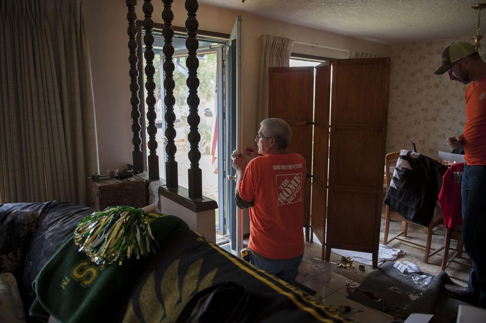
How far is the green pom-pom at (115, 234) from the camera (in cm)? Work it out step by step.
Endpoints: (73, 238), (154, 239)
True size ~ 28.7 cm
Size in pixels = sqrt((154 - 73)**2 + (239 - 238)**2) = 81 px
Focal length ~ 320 px
Depth = focal length * true size / size in pixels = 320 * 28.7 / 81 = 113.4 cm
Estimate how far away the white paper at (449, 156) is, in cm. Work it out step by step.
Endpoints: (437, 155), (464, 159)
True size ~ 30.3 cm
Size in pixels = sqrt((464 - 437)**2 + (159 - 155)**2) = 27 px
Depth = focal length * true size / size in pixels = 320 * 30.3 / 27 = 359.1 cm
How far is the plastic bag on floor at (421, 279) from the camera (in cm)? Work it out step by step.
Endpoints: (411, 276), (431, 279)
True size ~ 18.1 cm
Size in pixels = sqrt((431 - 411)**2 + (279 - 276)**2) = 20 px
Depth = focal length * true size / size in pixels = 320 * 18.1 / 20 = 289.6 cm
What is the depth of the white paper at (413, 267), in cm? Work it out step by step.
Endpoints: (402, 261), (421, 272)
True size ~ 20.5 cm
Size in pixels = sqrt((421 - 402)**2 + (272 - 261)**2) = 22 px
Depth = focal length * true size / size in pixels = 320 * 20.5 / 22 = 298.2 cm
